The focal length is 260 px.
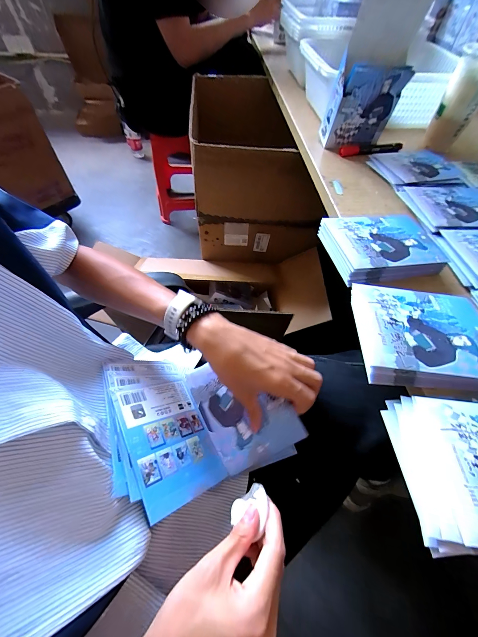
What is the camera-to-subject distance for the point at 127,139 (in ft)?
6.602

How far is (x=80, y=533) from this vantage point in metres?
0.223

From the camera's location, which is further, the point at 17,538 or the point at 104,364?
the point at 104,364

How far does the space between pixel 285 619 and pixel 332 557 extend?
0.620ft

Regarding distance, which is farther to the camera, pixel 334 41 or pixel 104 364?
pixel 334 41

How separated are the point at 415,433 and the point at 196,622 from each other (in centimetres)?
22.6

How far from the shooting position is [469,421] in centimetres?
23.6

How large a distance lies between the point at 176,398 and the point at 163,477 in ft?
0.317

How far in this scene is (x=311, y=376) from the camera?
1.008ft

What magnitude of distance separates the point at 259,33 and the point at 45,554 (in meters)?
1.643

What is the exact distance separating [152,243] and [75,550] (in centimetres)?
152.6

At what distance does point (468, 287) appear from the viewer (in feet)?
1.142

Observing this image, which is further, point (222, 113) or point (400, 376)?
point (222, 113)

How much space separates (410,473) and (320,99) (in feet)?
2.459

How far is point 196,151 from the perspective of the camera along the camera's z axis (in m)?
0.659

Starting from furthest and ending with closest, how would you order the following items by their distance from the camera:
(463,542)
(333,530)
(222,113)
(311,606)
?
(222,113), (333,530), (311,606), (463,542)

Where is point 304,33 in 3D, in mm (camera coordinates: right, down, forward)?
(159, -691, 639)

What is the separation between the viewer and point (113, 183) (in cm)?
180.3

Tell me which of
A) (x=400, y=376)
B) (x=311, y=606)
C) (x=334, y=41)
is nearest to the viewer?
(x=400, y=376)

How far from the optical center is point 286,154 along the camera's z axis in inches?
24.74

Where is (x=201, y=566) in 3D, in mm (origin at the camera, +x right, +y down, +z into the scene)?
(-31, 203, 215)

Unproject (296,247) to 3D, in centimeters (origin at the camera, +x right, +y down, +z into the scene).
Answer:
(18.8, -23.3, 85.9)

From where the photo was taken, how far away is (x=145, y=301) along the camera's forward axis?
315 mm
